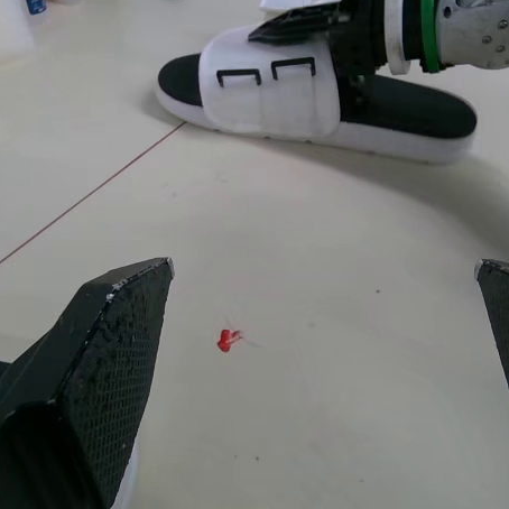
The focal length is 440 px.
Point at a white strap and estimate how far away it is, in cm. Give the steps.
Location: (296, 104)
Edges: (200, 81), (335, 81)
Size in pixels = 335 - 200 = 135 px
Real size ≈ 10.0 cm
Distance = focal length * real size / size in pixels = 440 * 10.0 / 135 = 32.6 cm
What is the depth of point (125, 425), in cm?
7.2
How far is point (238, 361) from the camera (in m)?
0.205
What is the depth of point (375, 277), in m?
0.249
